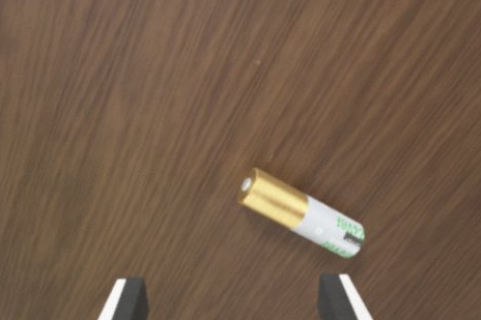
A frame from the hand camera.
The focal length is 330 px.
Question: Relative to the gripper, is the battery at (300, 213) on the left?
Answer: No.

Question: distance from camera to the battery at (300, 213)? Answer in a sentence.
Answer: The camera's distance to the battery at (300, 213) comes out to 0.171 m.

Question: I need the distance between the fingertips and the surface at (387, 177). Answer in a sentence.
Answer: The surface at (387, 177) is located 0.111 m from the end effector's fingertips.

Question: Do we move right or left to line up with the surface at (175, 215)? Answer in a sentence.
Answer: To bring the tool in line with the surface at (175, 215), nudge it left.

